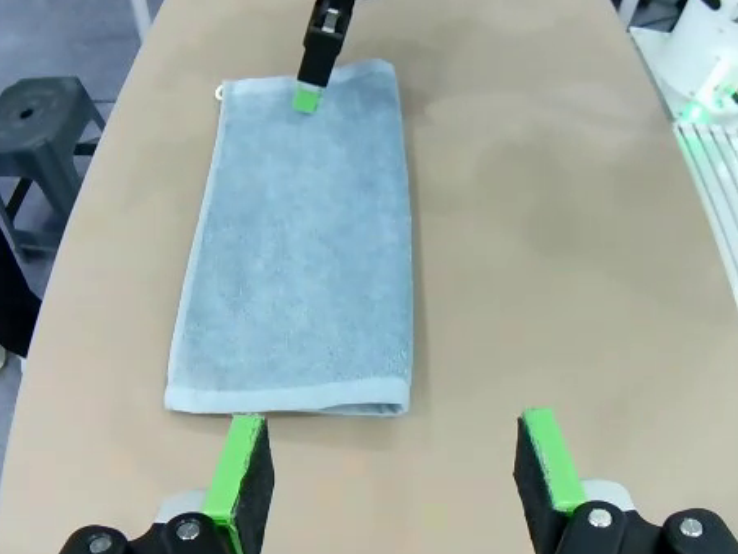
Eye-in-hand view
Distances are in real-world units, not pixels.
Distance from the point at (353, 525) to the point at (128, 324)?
Approx. 23cm.

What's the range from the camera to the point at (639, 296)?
Approx. 46cm.

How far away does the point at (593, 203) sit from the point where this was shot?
Approx. 51cm.

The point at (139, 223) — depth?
Approx. 49cm.

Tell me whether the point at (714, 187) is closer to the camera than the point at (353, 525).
No.

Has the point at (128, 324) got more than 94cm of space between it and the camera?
No.

